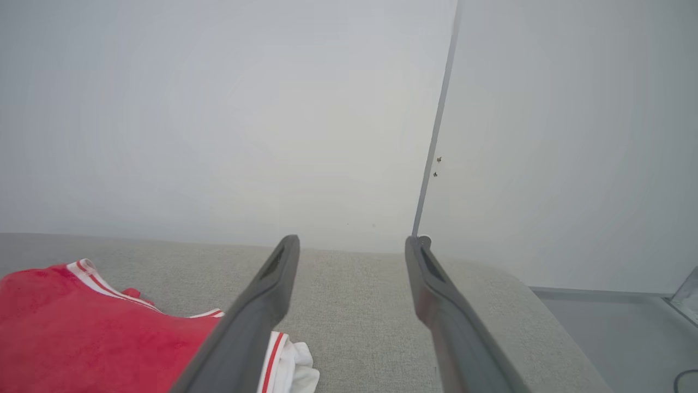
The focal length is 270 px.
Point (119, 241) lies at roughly 47.2 cm from the camera.
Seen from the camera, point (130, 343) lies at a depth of 23.6 cm.
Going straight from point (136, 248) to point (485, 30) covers 74.6 cm.
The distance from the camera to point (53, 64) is 49.8 cm.
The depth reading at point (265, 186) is 61.0 cm.
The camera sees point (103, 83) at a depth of 51.4 cm.
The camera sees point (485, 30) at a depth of 51.6 cm.
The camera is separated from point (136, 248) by 44.9 cm.
